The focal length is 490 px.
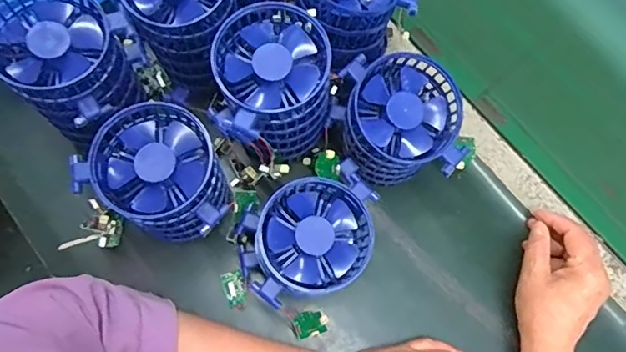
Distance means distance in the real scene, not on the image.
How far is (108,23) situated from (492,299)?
421 mm

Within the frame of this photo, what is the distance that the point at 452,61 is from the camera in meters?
0.718

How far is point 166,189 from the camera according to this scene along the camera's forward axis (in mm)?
390

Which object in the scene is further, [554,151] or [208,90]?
[554,151]

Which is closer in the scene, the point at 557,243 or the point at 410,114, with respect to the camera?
the point at 410,114

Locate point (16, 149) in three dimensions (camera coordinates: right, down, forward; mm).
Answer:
(-302, -27, 498)

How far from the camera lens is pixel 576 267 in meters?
0.418

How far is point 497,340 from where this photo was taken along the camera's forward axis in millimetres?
461

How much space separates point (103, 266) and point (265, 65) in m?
0.253

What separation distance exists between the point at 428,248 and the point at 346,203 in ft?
0.448

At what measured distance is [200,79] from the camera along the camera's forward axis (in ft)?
1.586

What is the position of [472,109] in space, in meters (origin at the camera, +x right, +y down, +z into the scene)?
(0.172, -0.072, 0.528)

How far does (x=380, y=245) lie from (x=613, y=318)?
0.232 meters

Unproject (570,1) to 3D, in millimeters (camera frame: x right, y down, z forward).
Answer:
(347, -235, 657)

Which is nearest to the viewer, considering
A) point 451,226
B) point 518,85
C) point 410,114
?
point 410,114

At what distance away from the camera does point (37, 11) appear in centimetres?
38.8

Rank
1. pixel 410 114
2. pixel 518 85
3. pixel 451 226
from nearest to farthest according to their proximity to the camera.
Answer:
pixel 410 114 < pixel 451 226 < pixel 518 85

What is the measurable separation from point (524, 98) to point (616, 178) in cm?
17.4

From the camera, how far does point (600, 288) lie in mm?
410

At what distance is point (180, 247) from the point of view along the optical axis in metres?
0.474

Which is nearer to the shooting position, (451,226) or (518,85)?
(451,226)

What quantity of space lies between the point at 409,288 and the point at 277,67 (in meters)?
0.250

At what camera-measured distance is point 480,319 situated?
18.44 inches
